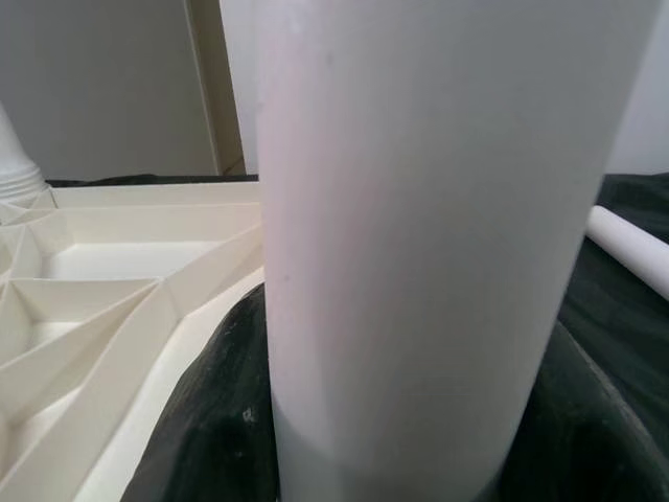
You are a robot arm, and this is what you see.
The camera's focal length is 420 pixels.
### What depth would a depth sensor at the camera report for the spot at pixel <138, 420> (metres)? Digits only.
0.203

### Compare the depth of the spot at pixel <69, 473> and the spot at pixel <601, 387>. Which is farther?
spot at pixel <69, 473>

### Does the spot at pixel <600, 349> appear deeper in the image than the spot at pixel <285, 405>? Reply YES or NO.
YES

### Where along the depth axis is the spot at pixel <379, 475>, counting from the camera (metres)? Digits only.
0.056

